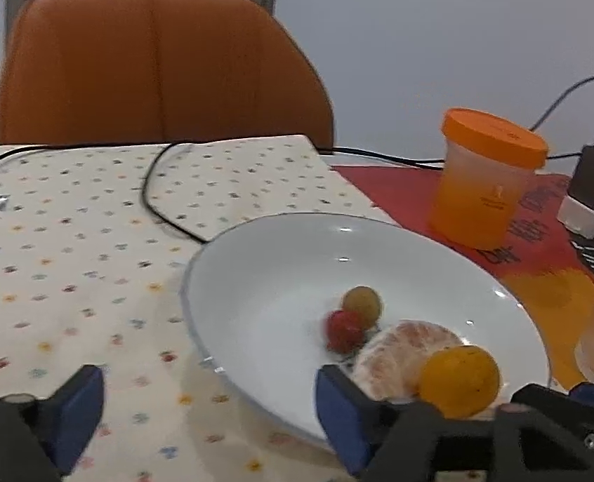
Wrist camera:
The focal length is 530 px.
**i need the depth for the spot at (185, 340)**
27.9 cm.

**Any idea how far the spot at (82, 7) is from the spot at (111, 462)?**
53.8 cm.

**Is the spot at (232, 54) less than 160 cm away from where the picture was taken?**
Yes.

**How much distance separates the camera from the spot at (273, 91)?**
70.9 cm.

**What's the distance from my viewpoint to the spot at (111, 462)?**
19.8 cm.

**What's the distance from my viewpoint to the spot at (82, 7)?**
54.1 cm.

